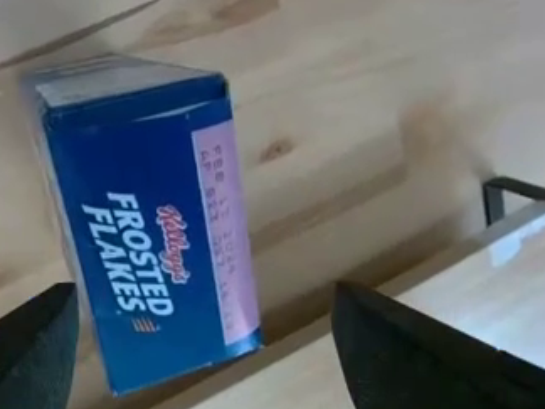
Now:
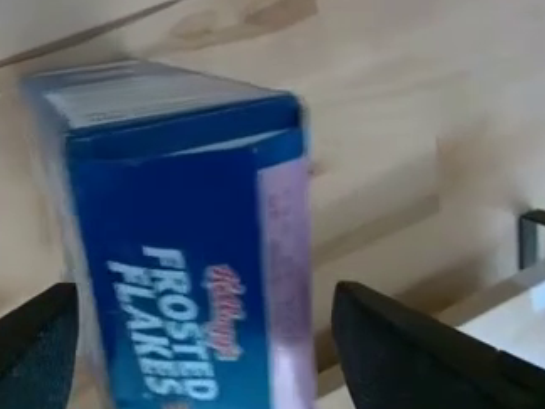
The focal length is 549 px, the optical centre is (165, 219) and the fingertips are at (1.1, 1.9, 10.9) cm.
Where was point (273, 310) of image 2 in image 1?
[214, 242]
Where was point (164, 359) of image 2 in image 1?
[129, 282]
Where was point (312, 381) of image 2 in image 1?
[254, 303]
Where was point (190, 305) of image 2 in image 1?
[146, 237]
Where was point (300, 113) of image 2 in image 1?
[227, 87]
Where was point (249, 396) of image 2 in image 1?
[199, 312]
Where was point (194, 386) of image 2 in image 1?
[154, 304]
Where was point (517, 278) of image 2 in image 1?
[478, 237]
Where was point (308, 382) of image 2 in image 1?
[251, 304]
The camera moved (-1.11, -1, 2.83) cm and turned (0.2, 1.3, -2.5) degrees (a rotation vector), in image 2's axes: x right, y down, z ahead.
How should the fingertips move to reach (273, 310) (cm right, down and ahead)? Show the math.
Same point in image 1: (214, 242)
Lens distortion: small
Corrected for the turn = (214, 242) rotated by (-0.2, -1.3, 2.5) degrees = (200, 246)
Disparity in x = 200 - 273 = -73 px
Pixels from centre = 200 - 165 = 35 px
Depth = (focal length * move right - pixels from centre * move ahead) / disparity = (549 * (-1.11) - 35 * 2.83) / (-73) = (-609.39 - 99.05) / (-73) = -708.44 / (-73) = 9.7 cm
Right of the camera = (x - centre x) * depth / focal length = (273 - 165) * 9.7 / 549 = 1.9 cm
Down from the camera = (y - centre y) * depth / focal length = (310 - 219) * 9.7 / 549 = 1.6 cm
Offset = (right, down, depth) - fingertips = (1.9, 1.6, 9.7) - (1.1, 1.9, 10.9) = (0.8, -0.3, -1.2) cm
Would the fingertips close on that exact spot? yes
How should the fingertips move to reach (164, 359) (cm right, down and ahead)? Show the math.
Same point in image 1: (129, 282)
Lens distortion: small
Corrected for the turn = (129, 282) rotated by (-0.2, -1.3, 2.5) degrees = (114, 282)
Disparity in y = 282 - 359 = -77 px
Pixels from centre = 282 - 219 = 63 px
Depth = (focal length * move down - pixels from centre * move ahead) / disparity = (549 * (-1) - 63 * 2.83) / (-77) = (-549 - 178.29) / (-77) = -727.29 / (-77) = 9.4 cm
Right of the camera = (x - centre x) * depth / focal length = (164 - 165) * 9.4 / 549 = 0.0 cm
Down from the camera = (y - centre y) * depth / focal length = (359 - 219) * 9.4 / 549 = 2.4 cm
Offset = (right, down, depth) - fingertips = (0.0, 2.4, 9.4) - (1.1, 1.9, 10.9) = (-1.1, 0.5, -1.5) cm
Would the fingertips close on that exact spot? yes
